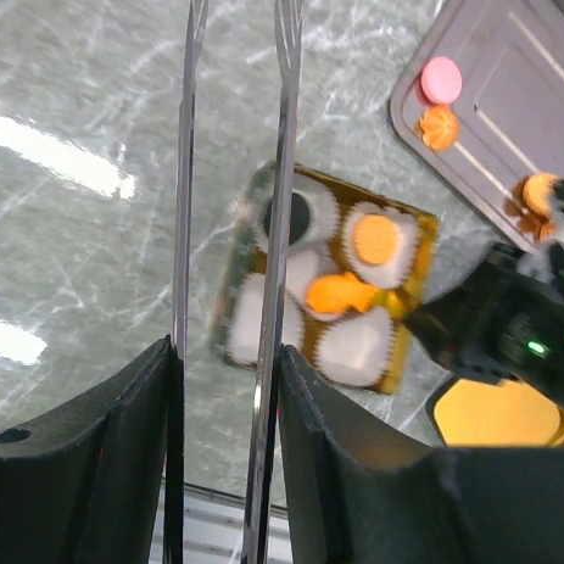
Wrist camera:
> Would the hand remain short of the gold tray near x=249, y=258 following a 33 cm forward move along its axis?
Nope
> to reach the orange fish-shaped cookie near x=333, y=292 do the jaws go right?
Yep
